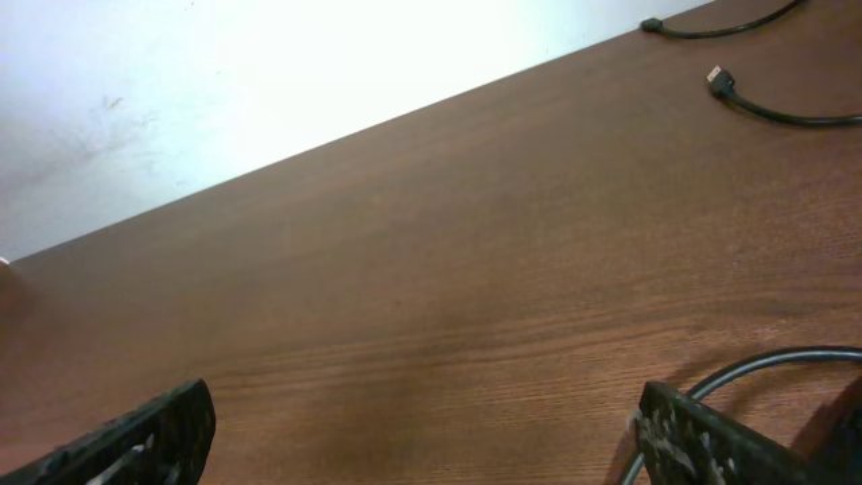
The small plug near (x=719, y=78) lies roughly 403 mm from the fingertips.
